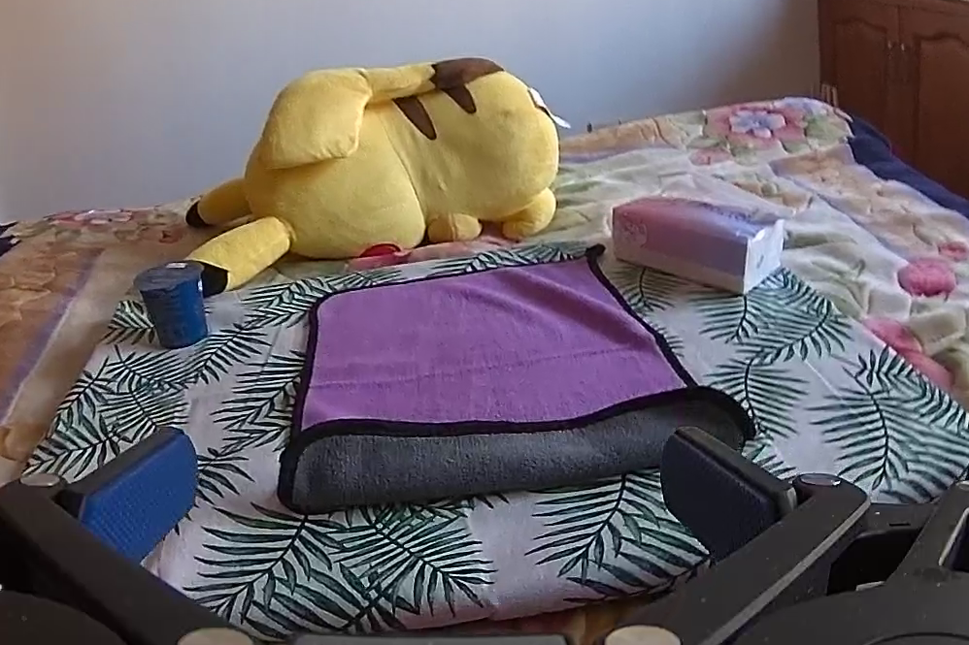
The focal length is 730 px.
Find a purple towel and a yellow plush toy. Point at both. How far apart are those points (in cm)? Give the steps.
Purple towel: pixel (516, 376), depth ≈ 54.2 cm
Yellow plush toy: pixel (414, 153), depth ≈ 85.7 cm
Difference in the image plane ≈ 23.5 cm
Depth difference = 85.7 − 54.2 = 31.5 cm
Straight-line distance = √(difference in the image plane² + depth difference²) = √(23.5² + 31.5²) = 39.3 cm
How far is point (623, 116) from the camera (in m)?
1.93
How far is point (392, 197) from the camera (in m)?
0.84
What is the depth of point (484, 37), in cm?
182.4
